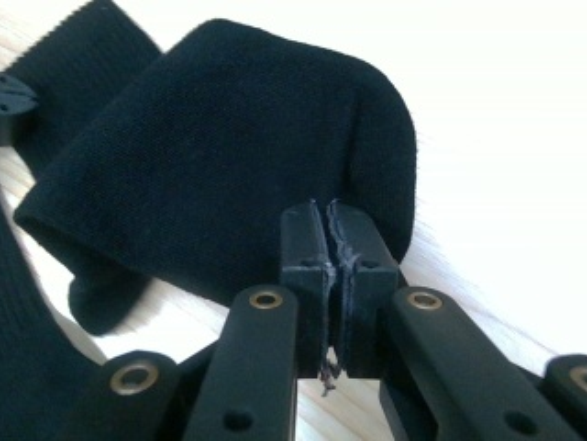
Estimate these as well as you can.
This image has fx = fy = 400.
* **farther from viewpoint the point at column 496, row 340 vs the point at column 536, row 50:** the point at column 536, row 50
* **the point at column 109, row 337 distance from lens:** 13.5cm
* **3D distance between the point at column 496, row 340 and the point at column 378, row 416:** 4.4cm
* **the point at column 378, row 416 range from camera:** 12.4cm
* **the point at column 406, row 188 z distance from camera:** 10.9cm
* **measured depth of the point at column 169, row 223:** 11.6cm
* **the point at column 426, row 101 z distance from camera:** 15.2cm
